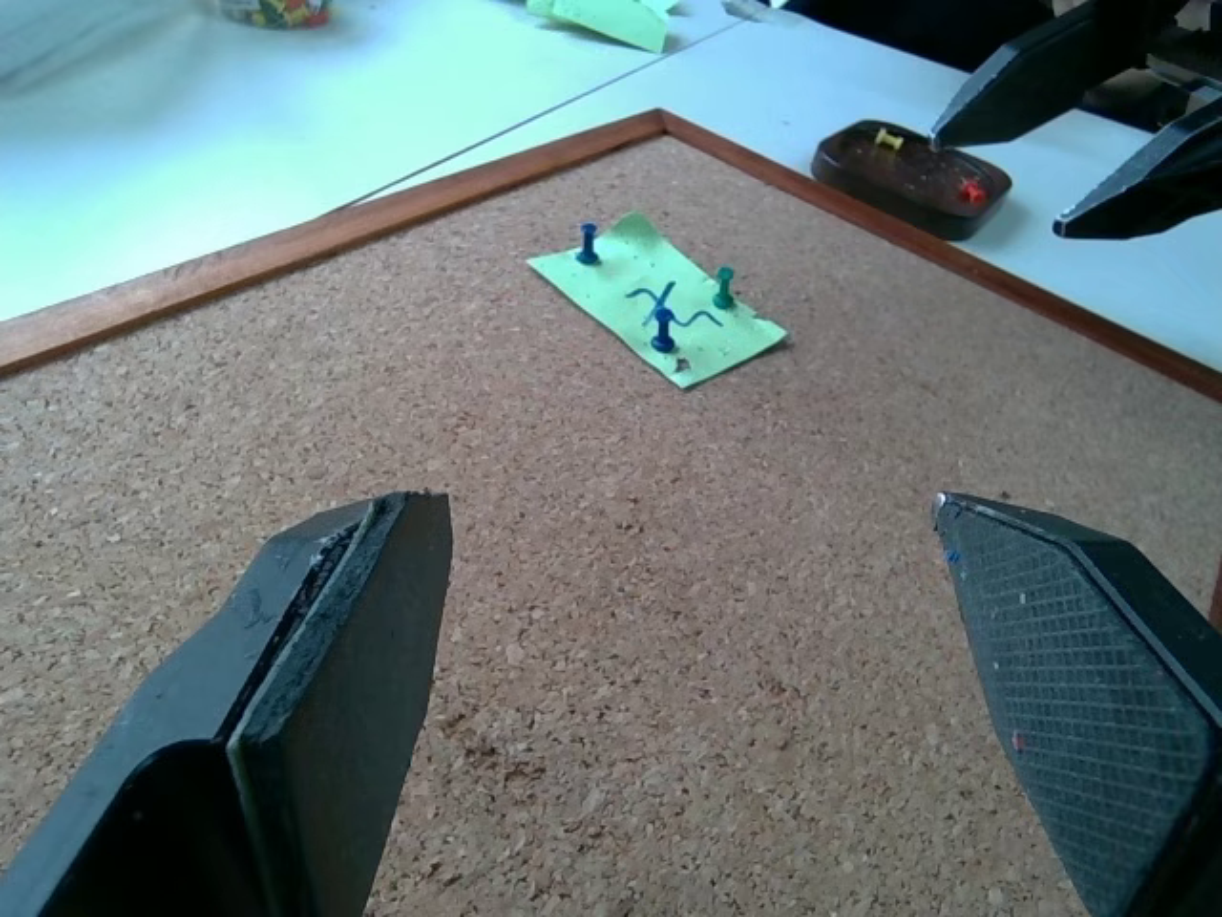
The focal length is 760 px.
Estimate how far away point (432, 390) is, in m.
0.207
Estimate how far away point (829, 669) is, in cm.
16.5
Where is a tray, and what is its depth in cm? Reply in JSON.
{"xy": [915, 176], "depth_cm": 37.1}
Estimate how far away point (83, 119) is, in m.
0.303
